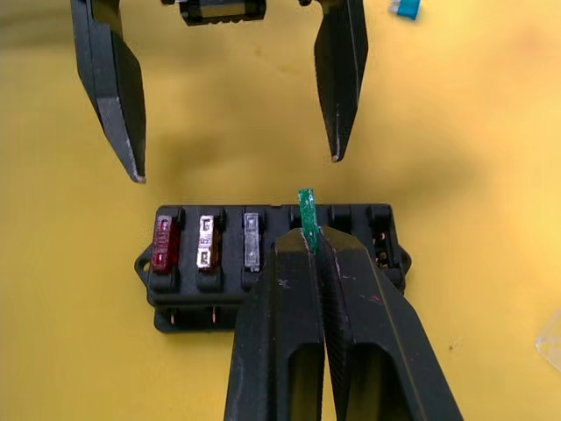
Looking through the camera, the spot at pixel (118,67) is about 12.0 cm away.
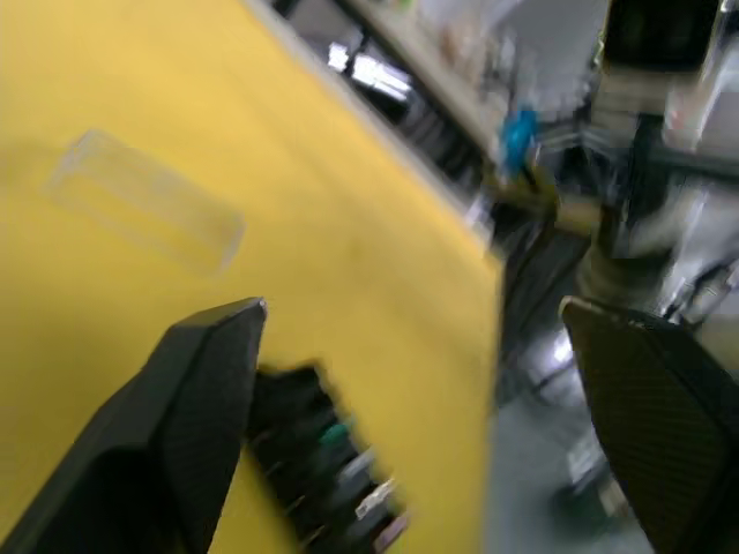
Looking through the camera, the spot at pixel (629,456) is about 7.6 cm away.
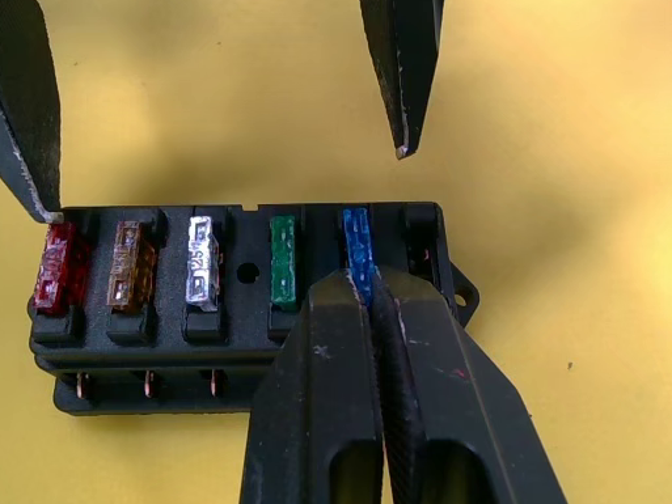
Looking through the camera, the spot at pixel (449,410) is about 6.1 cm away.
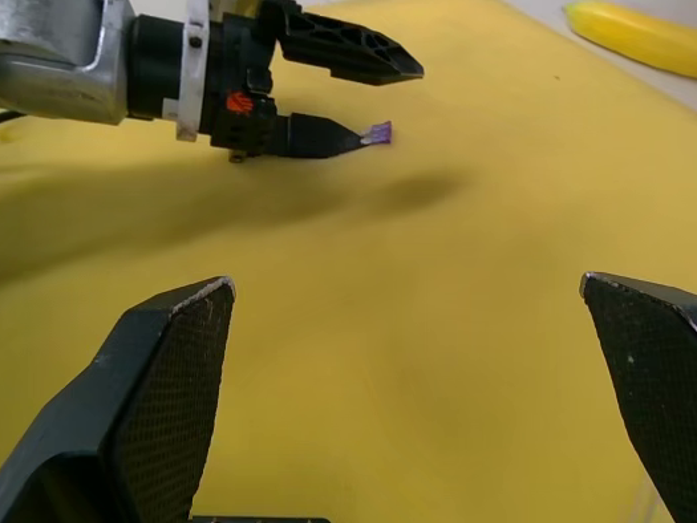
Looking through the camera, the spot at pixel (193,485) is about 8.1 cm away.
